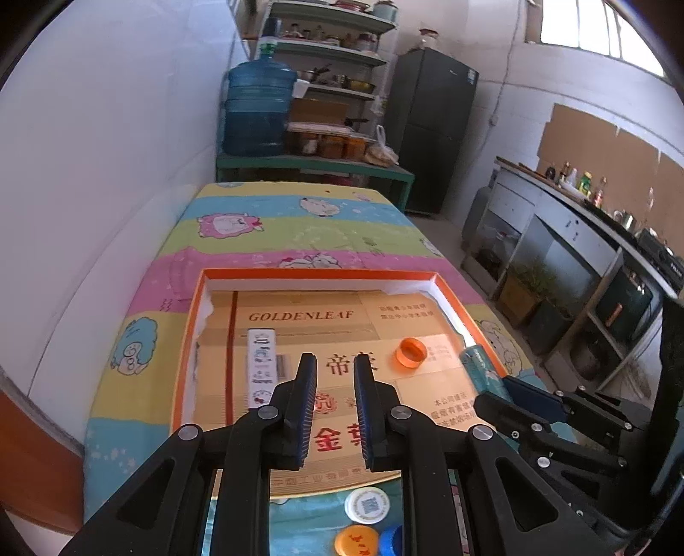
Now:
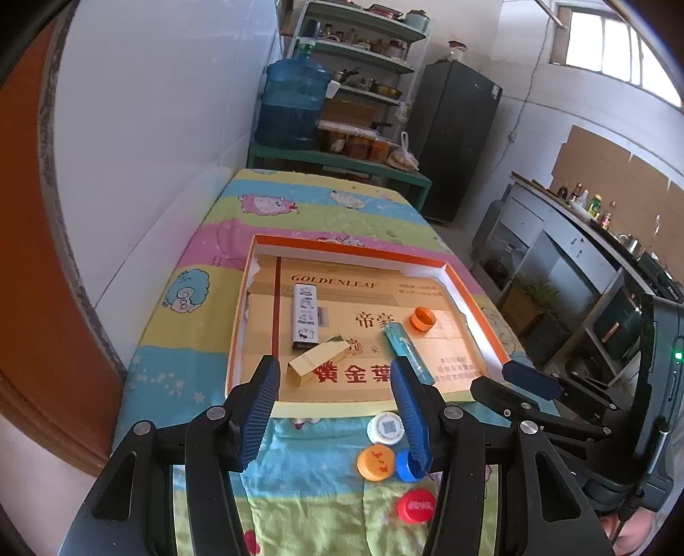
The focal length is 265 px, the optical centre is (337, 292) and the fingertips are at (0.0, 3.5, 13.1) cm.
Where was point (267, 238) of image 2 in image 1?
[218, 271]
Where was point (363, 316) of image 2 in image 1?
[335, 360]
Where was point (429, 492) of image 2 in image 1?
out of view
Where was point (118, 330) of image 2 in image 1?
[62, 408]
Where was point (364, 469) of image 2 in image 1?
[342, 553]
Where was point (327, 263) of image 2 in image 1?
[291, 292]
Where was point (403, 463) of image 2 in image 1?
[387, 545]
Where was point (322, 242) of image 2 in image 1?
[283, 267]
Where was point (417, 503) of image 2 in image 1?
out of view
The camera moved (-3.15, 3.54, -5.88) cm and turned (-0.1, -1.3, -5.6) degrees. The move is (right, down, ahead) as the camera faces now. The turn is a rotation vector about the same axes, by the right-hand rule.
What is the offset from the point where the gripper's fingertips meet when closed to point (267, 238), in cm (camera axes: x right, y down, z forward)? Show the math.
Match in image 1: (218, 271)
Lens distortion: too large to triangulate
Depth ≈ 33.2 cm
Right of the camera ≈ -9.0 cm
Down from the camera ≈ -7.1 cm
From the fingertips = (right, down, depth) - fingertips = (-9.0, -7.1, 33.2) - (0.0, 3.5, 13.1) = (-9.0, -10.6, 20.1) cm
Between the fingers? no
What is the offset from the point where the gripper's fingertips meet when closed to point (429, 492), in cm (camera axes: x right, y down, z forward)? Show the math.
Match in image 1: out of view, so can't triangulate
Depth ≈ 15.4 cm
Right of the camera ≈ 7.3 cm
Down from the camera ≈ 15.6 cm
From the fingertips = (right, down, depth) - fingertips = (7.3, 15.6, 15.4) - (0.0, 3.5, 13.1) = (7.3, 12.1, 2.3) cm
Between the fingers? no
